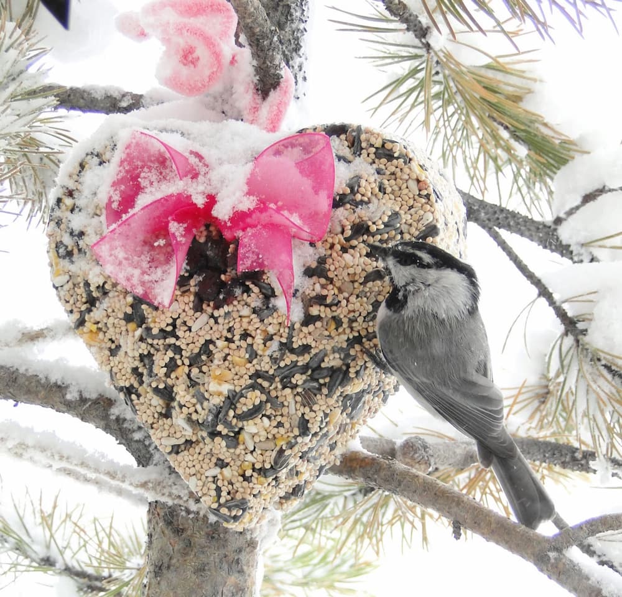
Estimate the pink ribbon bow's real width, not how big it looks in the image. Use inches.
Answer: ~3.6 inches
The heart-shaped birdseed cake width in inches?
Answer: ~6.0 inches
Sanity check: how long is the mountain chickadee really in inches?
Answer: ~5.2 inches
